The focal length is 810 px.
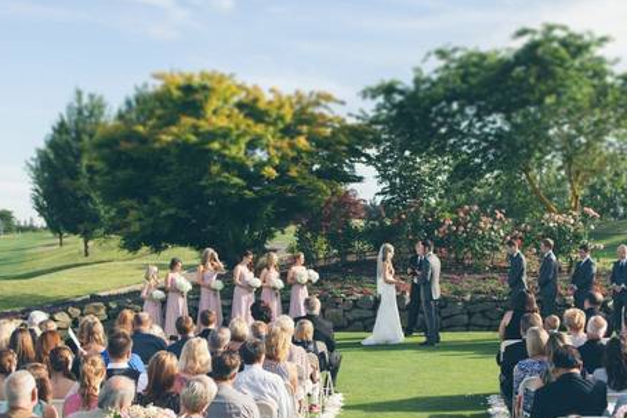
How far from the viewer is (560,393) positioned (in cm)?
634

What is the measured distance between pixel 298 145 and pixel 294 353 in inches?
641

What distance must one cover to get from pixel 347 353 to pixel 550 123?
15.9 metres

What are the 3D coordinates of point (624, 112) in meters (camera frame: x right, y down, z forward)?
(11.22, -3.51, 28.22)

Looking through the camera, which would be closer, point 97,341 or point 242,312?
point 97,341

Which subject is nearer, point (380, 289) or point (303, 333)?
point (303, 333)

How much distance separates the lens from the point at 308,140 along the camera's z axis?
25.9 metres

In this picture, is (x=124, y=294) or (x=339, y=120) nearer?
(x=124, y=294)

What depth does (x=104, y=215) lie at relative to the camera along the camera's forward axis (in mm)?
27773

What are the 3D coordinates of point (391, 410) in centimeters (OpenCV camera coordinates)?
(103, 266, 1042)

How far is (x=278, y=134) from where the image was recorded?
84.0ft

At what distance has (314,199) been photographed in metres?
24.6

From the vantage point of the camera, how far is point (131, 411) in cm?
515

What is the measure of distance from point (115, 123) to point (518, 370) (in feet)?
67.1

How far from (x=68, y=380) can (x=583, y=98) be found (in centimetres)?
2354

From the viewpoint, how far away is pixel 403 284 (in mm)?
18337

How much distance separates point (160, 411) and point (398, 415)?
221 inches

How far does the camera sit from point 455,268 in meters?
21.9

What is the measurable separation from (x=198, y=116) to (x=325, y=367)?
610 inches

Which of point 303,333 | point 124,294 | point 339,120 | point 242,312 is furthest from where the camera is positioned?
point 339,120

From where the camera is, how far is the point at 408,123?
28.6 m

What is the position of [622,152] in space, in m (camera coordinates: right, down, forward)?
(11.30, -2.10, 28.60)

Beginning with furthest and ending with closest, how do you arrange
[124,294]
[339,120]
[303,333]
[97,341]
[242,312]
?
[339,120], [124,294], [242,312], [303,333], [97,341]
